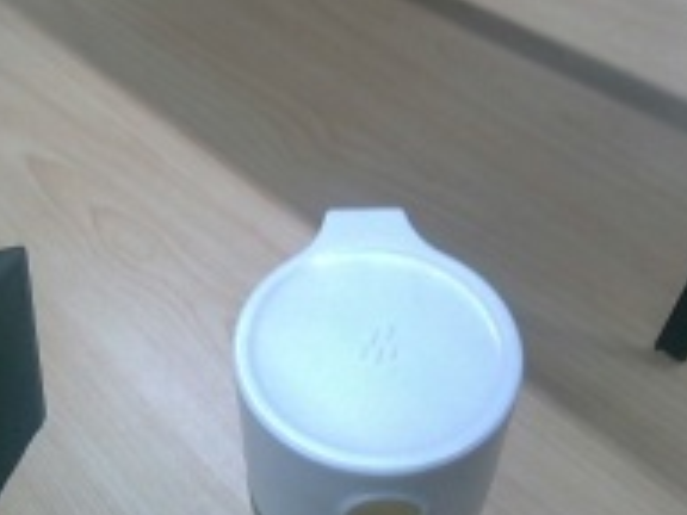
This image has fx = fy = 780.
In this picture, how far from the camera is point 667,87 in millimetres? From the look of it, point 667,87 is 599 millimetres from the camera.
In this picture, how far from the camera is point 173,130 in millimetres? From the look of it, point 173,130 is 539 millimetres from the camera.
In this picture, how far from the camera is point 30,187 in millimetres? From the look of it, point 30,187 is 493 millimetres from the camera.
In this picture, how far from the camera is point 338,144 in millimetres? From the look of it, point 338,144 is 535 millimetres from the camera.
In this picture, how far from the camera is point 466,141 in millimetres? From the look of it, point 466,141 is 543 millimetres from the camera.
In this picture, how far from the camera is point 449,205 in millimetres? From the look of it, point 449,205 is 497 millimetres from the camera.
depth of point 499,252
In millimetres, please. The depth of point 499,252 is 468 millimetres.
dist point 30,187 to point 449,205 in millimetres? A straight line from point 30,187 to point 449,205 would be 268 millimetres long.
